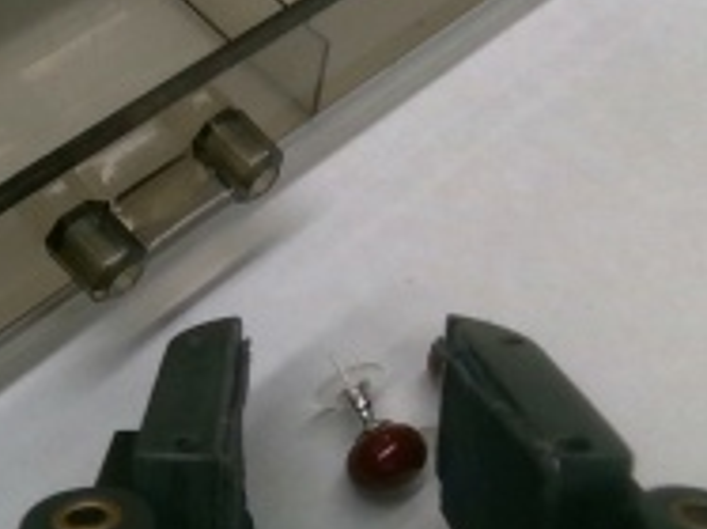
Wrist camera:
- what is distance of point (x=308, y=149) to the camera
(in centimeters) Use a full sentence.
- In this image, the depth of point (x=308, y=149) is roughly 14.3 centimeters.
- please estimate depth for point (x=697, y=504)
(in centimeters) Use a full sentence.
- The range from the camera to point (x=697, y=504) is 7.2 centimeters.
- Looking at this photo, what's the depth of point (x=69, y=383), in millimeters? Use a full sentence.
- From the lens, point (x=69, y=383) is about 115 millimeters away.
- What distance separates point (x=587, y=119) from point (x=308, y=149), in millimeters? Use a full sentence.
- Between point (x=587, y=119) and point (x=308, y=149), the distance is 52 millimeters.
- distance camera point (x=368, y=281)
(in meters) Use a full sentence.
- Relative to the camera, point (x=368, y=281) sits at a depth of 0.132 meters.
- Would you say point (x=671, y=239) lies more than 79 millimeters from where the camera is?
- Yep.
